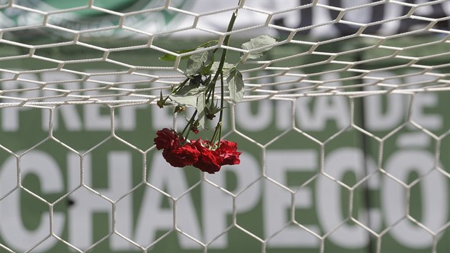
the green leaf near (173, 57) actual length:
0.2 feet
the green foliage near (258, 46) depth estimate:
7.0 feet
